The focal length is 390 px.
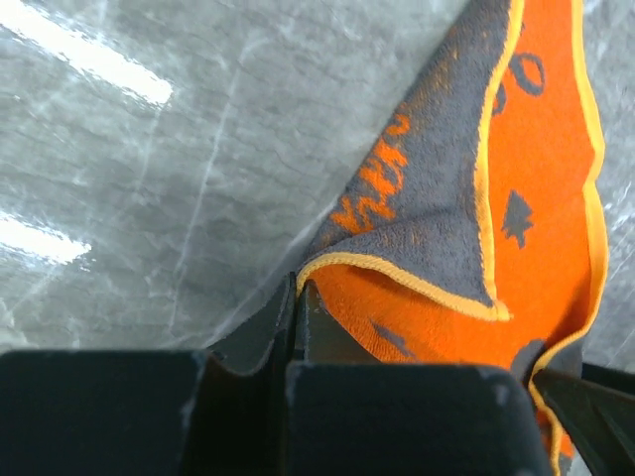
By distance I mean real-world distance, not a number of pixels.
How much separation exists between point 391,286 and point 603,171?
18.6cm

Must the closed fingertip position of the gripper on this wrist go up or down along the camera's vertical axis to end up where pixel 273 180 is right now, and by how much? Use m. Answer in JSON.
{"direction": "up", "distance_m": 0.043}

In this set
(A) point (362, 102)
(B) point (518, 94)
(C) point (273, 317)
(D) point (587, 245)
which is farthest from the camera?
(D) point (587, 245)

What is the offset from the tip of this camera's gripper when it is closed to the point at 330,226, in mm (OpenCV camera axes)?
(13, -24, 30)

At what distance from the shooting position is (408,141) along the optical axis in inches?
7.23

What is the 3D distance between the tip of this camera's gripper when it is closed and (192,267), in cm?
4.6

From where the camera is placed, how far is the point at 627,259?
29.8 centimetres

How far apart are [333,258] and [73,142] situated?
0.329ft

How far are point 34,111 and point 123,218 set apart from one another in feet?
0.144

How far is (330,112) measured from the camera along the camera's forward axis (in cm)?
17.0

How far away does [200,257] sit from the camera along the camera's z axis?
0.522 feet

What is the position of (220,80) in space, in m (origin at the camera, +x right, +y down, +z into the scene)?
(-0.037, -0.061, 0.148)

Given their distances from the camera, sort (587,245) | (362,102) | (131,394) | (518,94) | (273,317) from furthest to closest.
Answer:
(587,245), (518,94), (362,102), (273,317), (131,394)

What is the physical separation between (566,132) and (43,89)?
0.259 metres

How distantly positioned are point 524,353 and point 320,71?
0.218 metres

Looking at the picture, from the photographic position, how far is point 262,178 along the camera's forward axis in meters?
0.163

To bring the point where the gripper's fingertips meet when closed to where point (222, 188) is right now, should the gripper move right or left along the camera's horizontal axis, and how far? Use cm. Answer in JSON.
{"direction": "left", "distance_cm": 3.2}

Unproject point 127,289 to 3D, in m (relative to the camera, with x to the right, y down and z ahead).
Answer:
(-0.073, 0.019, 0.150)

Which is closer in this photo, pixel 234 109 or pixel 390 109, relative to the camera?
pixel 234 109

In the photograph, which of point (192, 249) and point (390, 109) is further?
point (390, 109)

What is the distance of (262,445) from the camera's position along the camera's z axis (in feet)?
0.213

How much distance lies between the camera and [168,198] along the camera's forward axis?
0.149 m

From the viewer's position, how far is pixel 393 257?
0.546 feet

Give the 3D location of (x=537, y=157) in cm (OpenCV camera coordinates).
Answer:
(12.8, -4.8, 22.3)

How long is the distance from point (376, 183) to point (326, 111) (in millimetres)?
40

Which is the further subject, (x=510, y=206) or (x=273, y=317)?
(x=510, y=206)

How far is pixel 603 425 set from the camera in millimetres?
225
